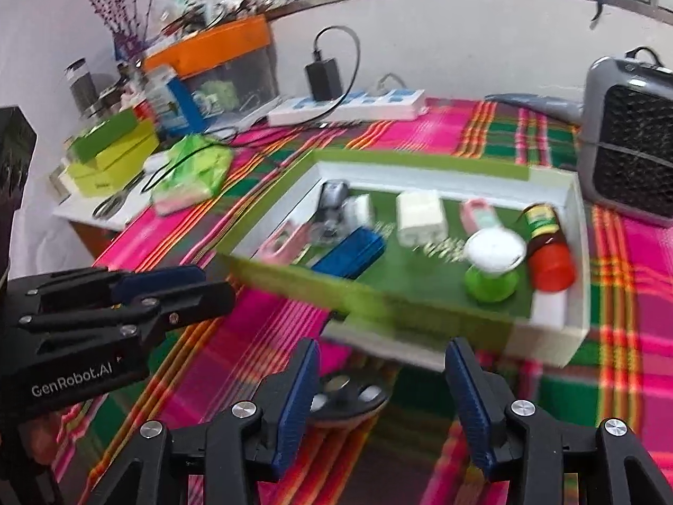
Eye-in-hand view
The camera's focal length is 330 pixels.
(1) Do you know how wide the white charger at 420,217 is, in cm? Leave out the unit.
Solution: 3.5
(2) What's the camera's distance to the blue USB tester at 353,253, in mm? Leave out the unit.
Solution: 215
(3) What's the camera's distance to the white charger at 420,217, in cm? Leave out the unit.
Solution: 22.4
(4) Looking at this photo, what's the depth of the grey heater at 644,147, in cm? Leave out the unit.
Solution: 17.1
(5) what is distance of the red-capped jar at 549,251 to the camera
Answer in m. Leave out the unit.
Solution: 0.172
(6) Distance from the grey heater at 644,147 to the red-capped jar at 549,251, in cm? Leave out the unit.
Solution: 12.7
